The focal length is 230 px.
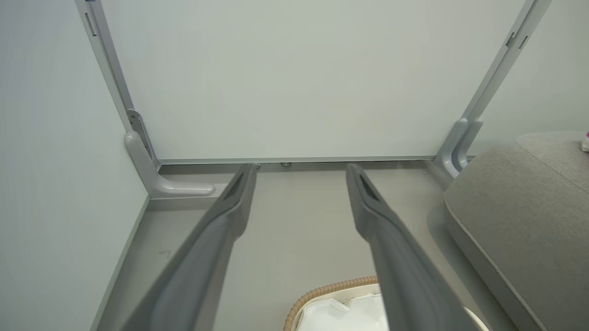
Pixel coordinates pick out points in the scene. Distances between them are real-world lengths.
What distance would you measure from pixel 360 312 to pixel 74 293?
0.448 meters

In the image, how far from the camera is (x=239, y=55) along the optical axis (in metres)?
0.489

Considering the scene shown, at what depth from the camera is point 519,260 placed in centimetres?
40.0

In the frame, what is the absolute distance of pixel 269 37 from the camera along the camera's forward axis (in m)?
0.476

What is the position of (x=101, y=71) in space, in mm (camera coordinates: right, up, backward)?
(-323, 145, -360)

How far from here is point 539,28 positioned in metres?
0.548

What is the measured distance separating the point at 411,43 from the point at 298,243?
562mm

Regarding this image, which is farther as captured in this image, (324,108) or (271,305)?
(324,108)

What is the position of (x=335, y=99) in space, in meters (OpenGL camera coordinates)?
(0.105, 0.159, -0.596)

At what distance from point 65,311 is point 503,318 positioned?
80.1 cm

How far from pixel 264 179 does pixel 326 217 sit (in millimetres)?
230

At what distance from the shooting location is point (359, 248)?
57.4cm

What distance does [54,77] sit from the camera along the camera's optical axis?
26.9 cm

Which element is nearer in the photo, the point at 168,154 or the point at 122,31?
the point at 122,31

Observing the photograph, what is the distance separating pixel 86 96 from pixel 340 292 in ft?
1.653

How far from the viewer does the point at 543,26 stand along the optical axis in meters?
0.545

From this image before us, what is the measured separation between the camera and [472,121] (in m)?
0.718

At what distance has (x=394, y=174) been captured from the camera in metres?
0.819

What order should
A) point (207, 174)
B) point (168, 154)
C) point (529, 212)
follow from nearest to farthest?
point (529, 212) < point (168, 154) < point (207, 174)

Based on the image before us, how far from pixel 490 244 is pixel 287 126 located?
1.751 ft

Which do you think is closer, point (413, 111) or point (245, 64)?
point (245, 64)

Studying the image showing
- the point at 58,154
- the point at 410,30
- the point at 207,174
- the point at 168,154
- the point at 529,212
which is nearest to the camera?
the point at 58,154

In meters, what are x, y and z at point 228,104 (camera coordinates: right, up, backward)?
(-0.166, 0.136, -0.556)
